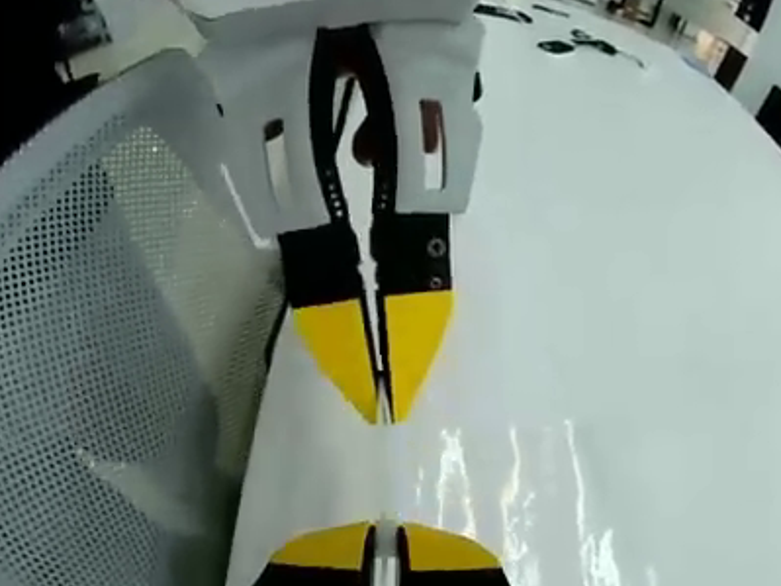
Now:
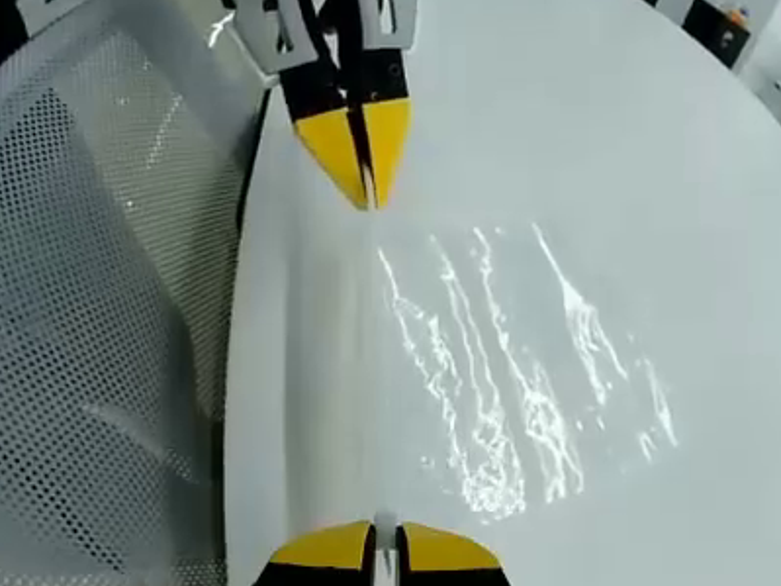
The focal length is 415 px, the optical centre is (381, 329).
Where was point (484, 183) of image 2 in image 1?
[532, 367]
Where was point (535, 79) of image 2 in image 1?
[608, 209]
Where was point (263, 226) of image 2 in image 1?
[280, 398]
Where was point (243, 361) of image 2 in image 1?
[242, 553]
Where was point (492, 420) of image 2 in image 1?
out of view
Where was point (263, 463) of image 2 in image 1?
out of view
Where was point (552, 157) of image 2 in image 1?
[612, 328]
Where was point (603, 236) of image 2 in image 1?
[645, 435]
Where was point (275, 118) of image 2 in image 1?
hidden
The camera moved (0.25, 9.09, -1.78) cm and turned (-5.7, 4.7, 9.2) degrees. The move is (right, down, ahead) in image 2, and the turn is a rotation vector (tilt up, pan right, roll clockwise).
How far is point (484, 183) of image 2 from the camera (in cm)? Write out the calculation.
Match in image 1: (532, 367)
Lens distortion: too large to triangulate
Depth ≈ 28.2 cm
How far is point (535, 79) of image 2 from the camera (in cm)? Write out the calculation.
Match in image 1: (608, 209)
Lens distortion: too large to triangulate
Depth ≈ 38.0 cm
